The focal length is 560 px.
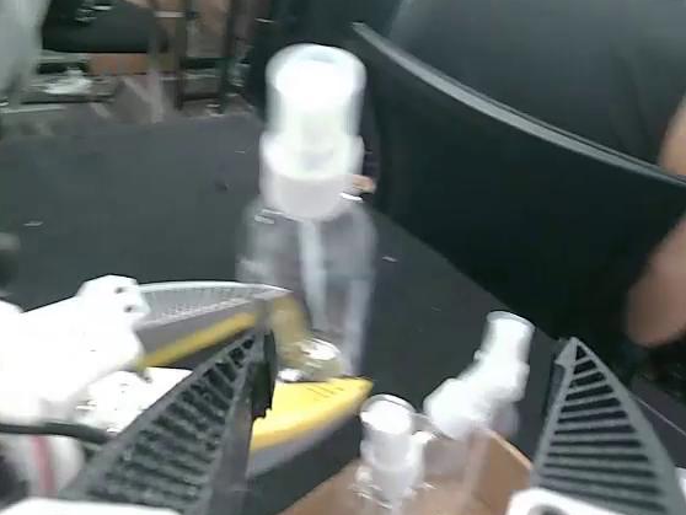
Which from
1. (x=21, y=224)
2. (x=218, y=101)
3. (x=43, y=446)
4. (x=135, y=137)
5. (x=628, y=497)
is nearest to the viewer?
(x=628, y=497)

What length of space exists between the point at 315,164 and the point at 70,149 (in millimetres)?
476

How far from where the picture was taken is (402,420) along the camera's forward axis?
0.225 m

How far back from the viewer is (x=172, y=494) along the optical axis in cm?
8.1

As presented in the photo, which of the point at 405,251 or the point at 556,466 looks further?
the point at 405,251

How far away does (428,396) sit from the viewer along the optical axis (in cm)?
41.5

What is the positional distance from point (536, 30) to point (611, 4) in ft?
0.241

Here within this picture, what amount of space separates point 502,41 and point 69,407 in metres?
0.595

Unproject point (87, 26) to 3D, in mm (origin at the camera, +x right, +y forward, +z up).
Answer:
(-859, 1847, 779)

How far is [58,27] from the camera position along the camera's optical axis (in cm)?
178.4

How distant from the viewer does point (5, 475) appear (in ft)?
0.513

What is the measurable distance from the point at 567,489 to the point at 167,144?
0.588 meters

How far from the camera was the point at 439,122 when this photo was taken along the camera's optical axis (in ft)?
1.925

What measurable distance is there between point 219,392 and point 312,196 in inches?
3.43

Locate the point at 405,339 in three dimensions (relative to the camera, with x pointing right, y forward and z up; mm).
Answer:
(50, 453, -67)

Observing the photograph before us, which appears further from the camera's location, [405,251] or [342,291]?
[405,251]

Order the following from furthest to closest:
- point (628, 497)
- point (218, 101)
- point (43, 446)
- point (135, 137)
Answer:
1. point (218, 101)
2. point (135, 137)
3. point (43, 446)
4. point (628, 497)

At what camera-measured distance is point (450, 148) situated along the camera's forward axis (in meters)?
0.596

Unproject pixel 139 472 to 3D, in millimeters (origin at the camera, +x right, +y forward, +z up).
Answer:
(-31, 84, -33)

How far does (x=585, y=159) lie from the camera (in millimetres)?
517

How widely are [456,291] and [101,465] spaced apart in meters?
0.453

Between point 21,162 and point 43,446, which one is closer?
point 43,446

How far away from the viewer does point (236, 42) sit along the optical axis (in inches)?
88.02
